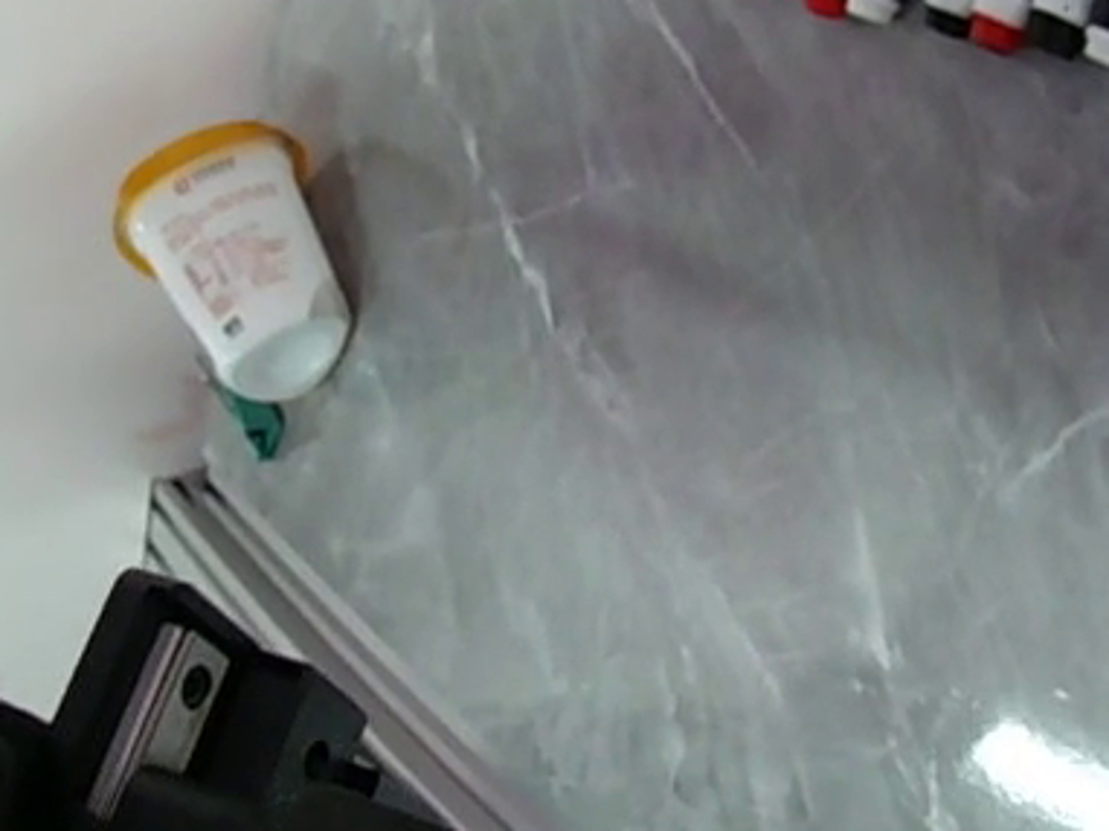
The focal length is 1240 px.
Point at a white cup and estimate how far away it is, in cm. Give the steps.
Location: (213, 222)
Edge pixels: (191, 133), (269, 401)
Apparent size = √((269 - 191)² + (401 - 133)²) = 279 px
Real size ≈ 12.7 cm
Depth = focal length × real size / apparent size = 1240 × 12.7 / 279 = 56.4 cm
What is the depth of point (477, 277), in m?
0.47
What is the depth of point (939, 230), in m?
0.31
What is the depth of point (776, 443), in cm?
35.2
